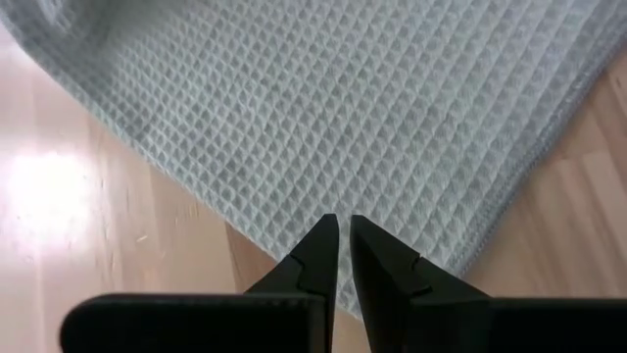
**Is point <514, 291> less than 6.9 cm away from where the picture was taken? Yes or no?**
No.

**In this picture, how far from the camera is point <132, 120> (centimeters)?**
About 17.9 cm.

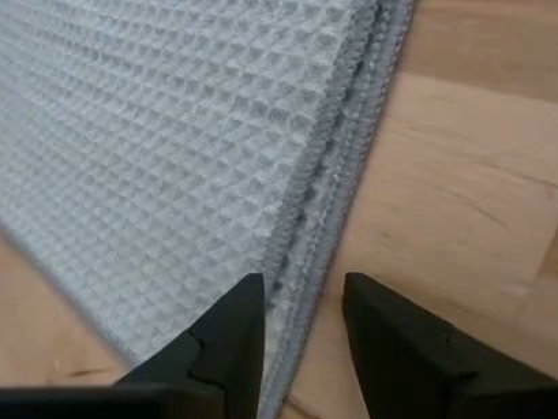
**Is point <347, 236> less than 20 cm away from where the picture was taken? Yes or no?**
Yes.

**In this picture, how far from the camera is point <474, 363> (centimeters)?**
About 6.3 cm.

